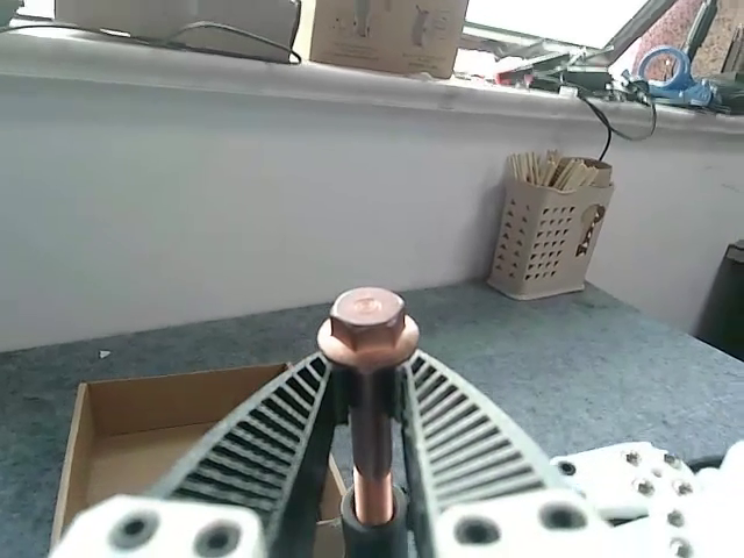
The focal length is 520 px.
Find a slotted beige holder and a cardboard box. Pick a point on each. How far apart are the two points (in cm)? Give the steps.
Slotted beige holder: at (551, 227), depth ≈ 64.6 cm
Cardboard box: at (135, 424), depth ≈ 39.2 cm
Gap in the image plane ≈ 43.3 cm
Depth gap = 64.6 − 39.2 = 25.4 cm
Straight-line distance = √(gap in the image plane² + depth gap²) = √(43.3² + 25.4²) = 50.2 cm
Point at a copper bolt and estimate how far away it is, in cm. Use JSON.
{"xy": [367, 336], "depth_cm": 11.4}
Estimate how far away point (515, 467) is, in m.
0.087
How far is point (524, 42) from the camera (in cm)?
107.7
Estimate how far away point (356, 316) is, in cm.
11.5
